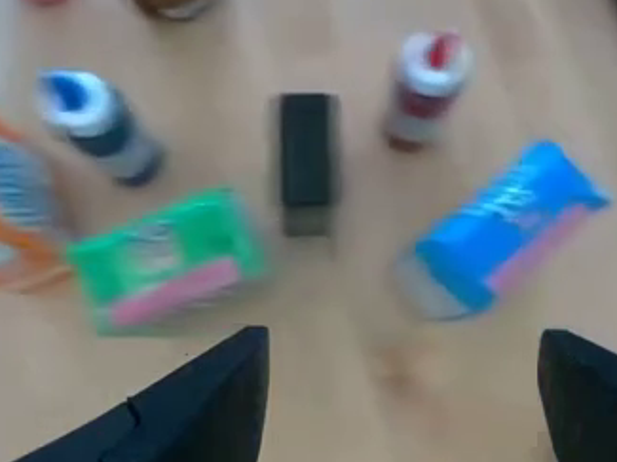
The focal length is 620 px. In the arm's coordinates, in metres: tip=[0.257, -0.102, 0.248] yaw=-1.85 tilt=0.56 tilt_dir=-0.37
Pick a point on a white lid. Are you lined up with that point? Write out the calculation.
White lid: pixel (76, 92)
Going straight down, the gripper lands at: (338, 373)
Gap right in the image ≈ -0.125 m
Gap up in the image ≈ 0.123 m
Image right, in the arm's axes = (cos(yaw), sin(yaw)) = (cos(-1.85), sin(-1.85)) = (-0.276, -0.961)
Image up, in the arm's axes = (-sin(yaw), cos(yaw)) = (0.961, -0.276)
Move = gap right · image right + gap up · image up = -0.125 · (-0.276, -0.961) + 0.123 · (0.961, -0.276) = (0.153, 0.086) m
Goal = tip + move = (0.257, -0.102) + (0.153, 0.086) = (0.410, -0.016) m
Distance to move = √(0.153² + 0.086²) = 0.176 m
Lined up (within 0.02 m)? 0.176 ≥ 0.02, so no
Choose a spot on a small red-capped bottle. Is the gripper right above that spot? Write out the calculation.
Small red-capped bottle: pixel (435, 54)
Going straight down, the gripper lands at: (338, 373)
Gap right in the image ≈ 0.040 m
Gap up in the image ≈ 0.146 m
Image right, in the arm's axes = (cos(yaw), sin(yaw)) = (cos(-1.85), sin(-1.85)) = (-0.276, -0.961)
Image up, in the arm's axes = (-sin(yaw), cos(yaw)) = (0.961, -0.276)
Move = gap right · image right + gap up · image up = 0.040 · (-0.276, -0.961) + 0.146 · (0.961, -0.276) = (0.129, -0.079) m
Goal = tip + move = (0.257, -0.102) + (0.129, -0.079) = (0.386, -0.181) m
Distance to move = √(0.129² + (-0.079)²) = 0.151 m
Lined up (within 0.02 m)? 0.151 ≥ 0.02, so no
